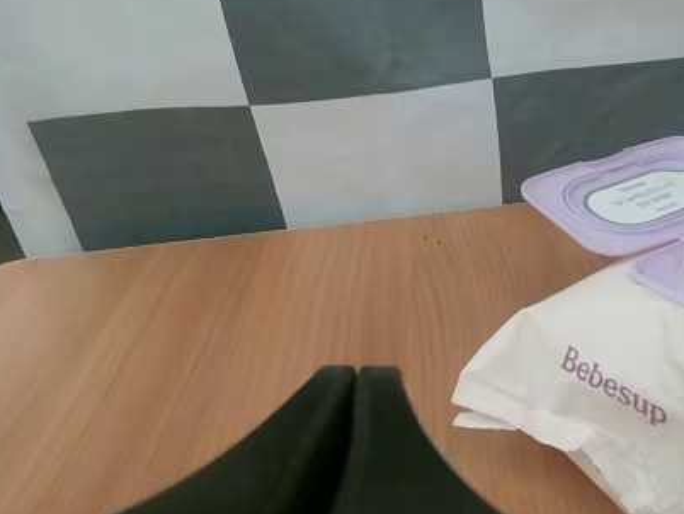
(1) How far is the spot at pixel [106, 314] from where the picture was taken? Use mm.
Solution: Roughly 423 millimetres.
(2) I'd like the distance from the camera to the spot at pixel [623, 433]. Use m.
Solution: Roughly 0.210 metres.
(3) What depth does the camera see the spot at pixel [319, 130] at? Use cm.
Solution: Roughly 43.1 centimetres.
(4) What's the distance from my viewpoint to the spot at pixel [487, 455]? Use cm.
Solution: Roughly 26.8 centimetres.
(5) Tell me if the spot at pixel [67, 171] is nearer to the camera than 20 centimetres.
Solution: No.
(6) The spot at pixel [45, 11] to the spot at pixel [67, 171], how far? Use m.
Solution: Roughly 0.108 metres.
